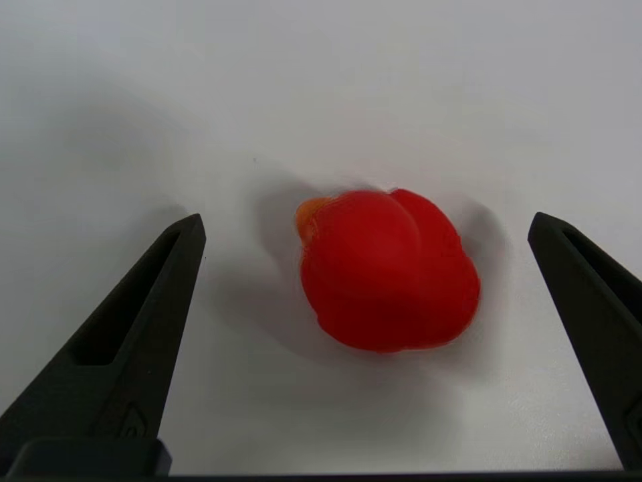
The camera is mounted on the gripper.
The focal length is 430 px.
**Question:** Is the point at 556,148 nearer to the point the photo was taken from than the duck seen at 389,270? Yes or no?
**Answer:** No

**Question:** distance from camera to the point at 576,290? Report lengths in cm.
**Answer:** 9.6 cm

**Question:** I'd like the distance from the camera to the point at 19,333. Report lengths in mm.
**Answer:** 141 mm

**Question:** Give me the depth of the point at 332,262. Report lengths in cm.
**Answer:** 10.2 cm

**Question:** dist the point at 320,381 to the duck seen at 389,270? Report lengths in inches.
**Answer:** 2.1 in

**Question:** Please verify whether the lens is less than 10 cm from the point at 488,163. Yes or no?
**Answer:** No

